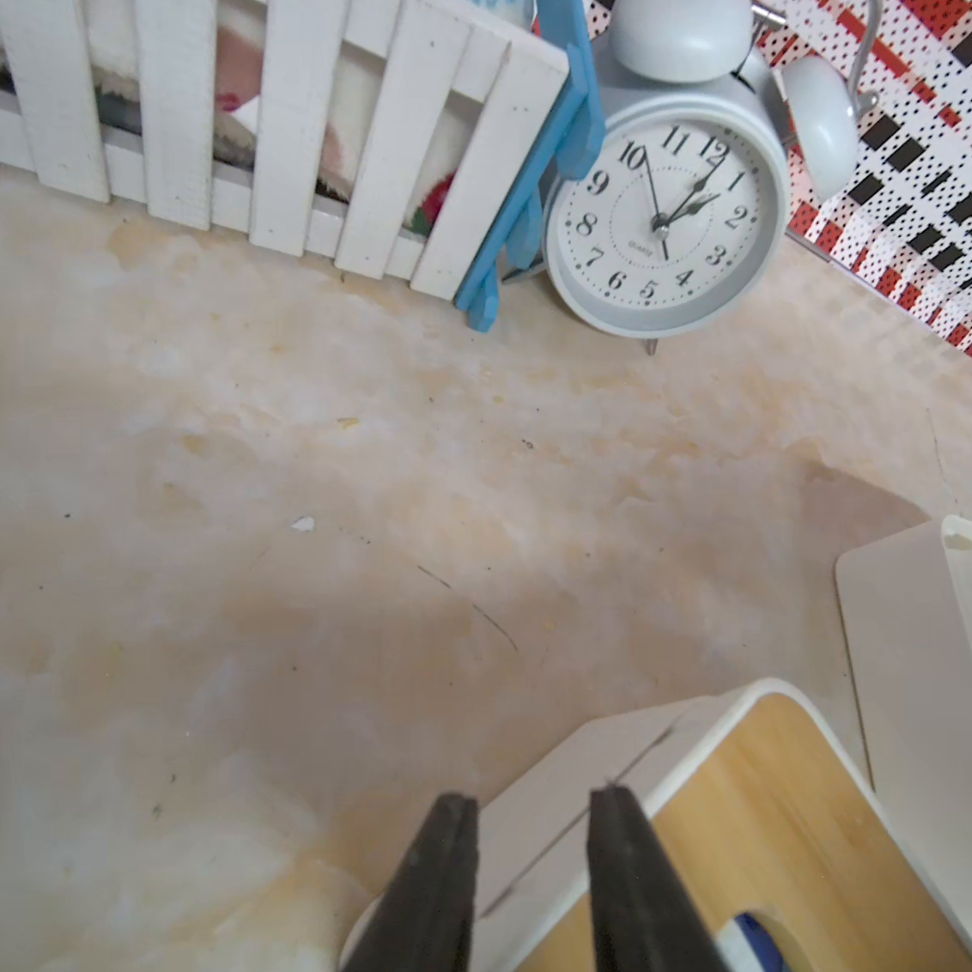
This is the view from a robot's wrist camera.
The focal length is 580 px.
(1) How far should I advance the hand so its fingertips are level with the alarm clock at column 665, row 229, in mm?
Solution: 203
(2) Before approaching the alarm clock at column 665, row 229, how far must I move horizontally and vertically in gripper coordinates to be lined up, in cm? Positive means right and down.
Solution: 5.8, -7.2
